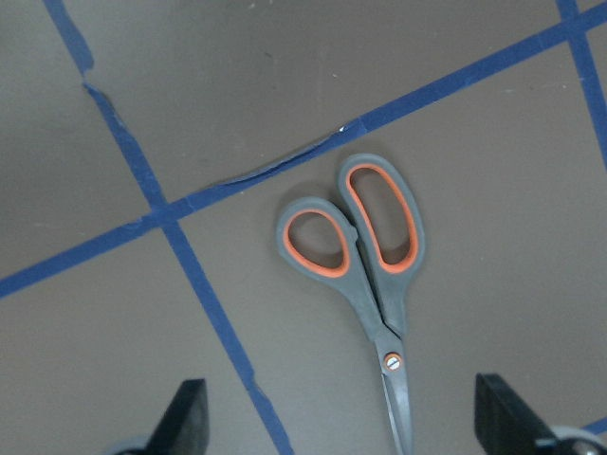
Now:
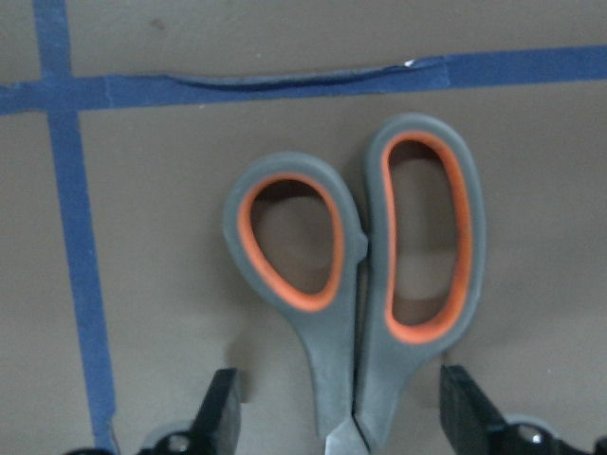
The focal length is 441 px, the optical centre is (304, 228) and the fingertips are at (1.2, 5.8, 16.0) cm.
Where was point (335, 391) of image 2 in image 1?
[369, 313]
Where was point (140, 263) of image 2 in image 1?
[239, 287]
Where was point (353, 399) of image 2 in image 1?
[380, 313]
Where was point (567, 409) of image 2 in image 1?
[502, 274]
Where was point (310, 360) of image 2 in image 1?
[350, 302]
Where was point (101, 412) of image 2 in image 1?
[247, 375]
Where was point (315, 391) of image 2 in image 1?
[358, 317]
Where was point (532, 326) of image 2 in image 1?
[461, 238]
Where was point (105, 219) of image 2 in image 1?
[212, 270]
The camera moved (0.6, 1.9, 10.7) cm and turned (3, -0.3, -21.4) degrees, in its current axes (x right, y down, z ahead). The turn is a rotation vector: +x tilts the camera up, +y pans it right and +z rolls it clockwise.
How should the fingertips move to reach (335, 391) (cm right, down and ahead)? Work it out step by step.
Same point in image 1: (369, 313)
Lens distortion: small
With the camera's turn undone = (369, 313) rotated by (-3, 0.3, 21.4) degrees = (332, 355)
Disparity in y = 355 - 391 = -36 px
Pixels from centre = 355 - 228 = 127 px
Depth = (focal length · move down - pixels from centre · move ahead) / disparity = (441 · 1.9 - 127 · 10.7) / (-36) = (837.9 - 1358.9) / (-36) = -521 / (-36) = 14.5 cm
Right of the camera = (x - centre x) · depth / focal length = (335 - 304) · 14.5 / 441 = 1.0 cm
Down from the camera = (y - centre y) · depth / focal length = (391 - 228) · 14.5 / 441 = 5.4 cm
From the fingertips = (right, down, depth) - fingertips = (1.0, 5.4, 14.5) - (1.2, 5.8, 16.0) = (-0.2, -0.4, -1.5) cm
Between the fingers? yes
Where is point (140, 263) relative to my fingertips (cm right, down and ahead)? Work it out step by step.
Same point in image 1: (239, 287)
Lens distortion: small
With the camera's turn undone = (239, 287) rotated by (-3, 0.3, 21.4) degrees = (219, 282)
Disparity in x = 219 - 140 = 79 px
Pixels from centre = 219 - 304 = -85 px
Depth = (focal length · move right - pixels from centre · move ahead) / disparity = (441 · 0.6 - (-85) · 10.7) / 79 = (264.6 - (-909.5)) / 79 = 1174.1 / 79 = 14.9 cm
Right of the camera = (x - centre x) · depth / focal length = (140 - 304) · 14.9 / 441 = -5.5 cm
Down from the camera = (y - centre y) · depth / focal length = (263 - 228) · 14.9 / 441 = 1.2 cm
From the fingertips = (right, down, depth) - fingertips = (-5.5, 1.2, 14.9) - (1.2, 5.8, 16.0) = (-6.7, -4.6, -1.1) cm
Between the fingers? no
